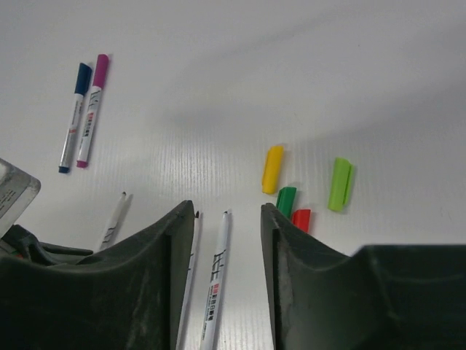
To nest the yellow cap located at (271, 175) onto the magenta cap located at (103, 58), which horizontal direction must the yellow cap located at (271, 175) move as the camera sees it: left or right? -> Left
For the blue cap located at (84, 72) to come early in a sideways sweep across the picture, which side should the sweep start on, left or right? -> Left
